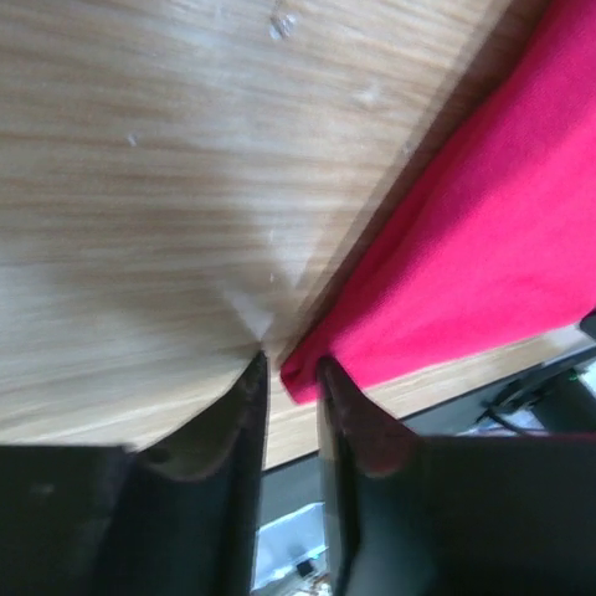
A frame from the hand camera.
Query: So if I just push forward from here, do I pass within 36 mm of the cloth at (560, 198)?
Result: no
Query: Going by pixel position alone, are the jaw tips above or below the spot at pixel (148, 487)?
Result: above
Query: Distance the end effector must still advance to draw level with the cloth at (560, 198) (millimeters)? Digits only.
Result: 36
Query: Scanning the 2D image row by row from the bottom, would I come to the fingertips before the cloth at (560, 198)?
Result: yes
